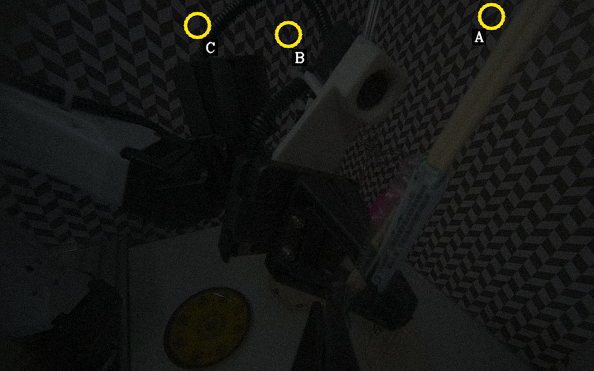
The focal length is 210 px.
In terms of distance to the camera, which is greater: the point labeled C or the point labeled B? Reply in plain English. The more distant is the point labeled B.
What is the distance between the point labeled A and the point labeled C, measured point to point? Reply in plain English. Around 25.5 inches.
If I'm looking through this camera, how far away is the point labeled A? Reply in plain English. Depth: 17.8 inches.
